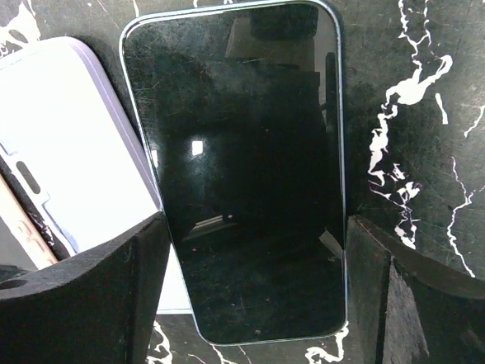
[request] Would a 4 centimeters slot accommodate the phone near (233, 66) widthwise? Yes or no?
[reply] no
